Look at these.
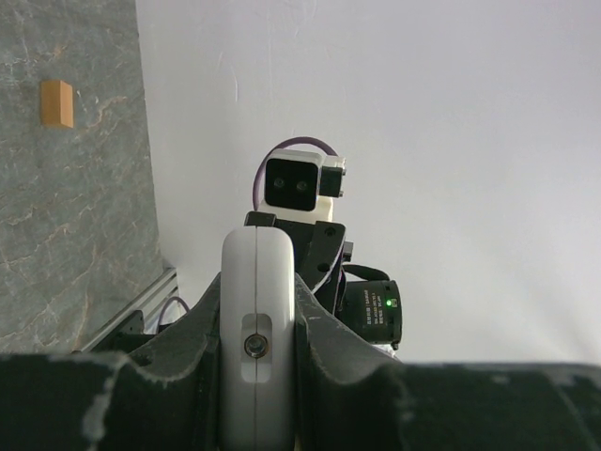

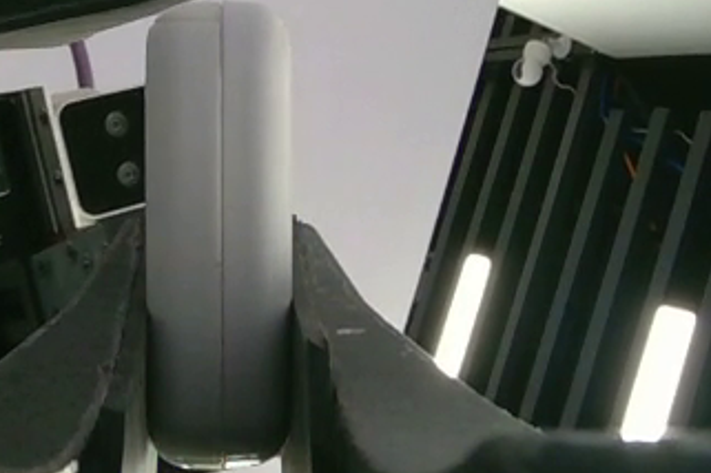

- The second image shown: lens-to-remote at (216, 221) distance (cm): 10.1
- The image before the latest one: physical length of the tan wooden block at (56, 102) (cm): 5.6
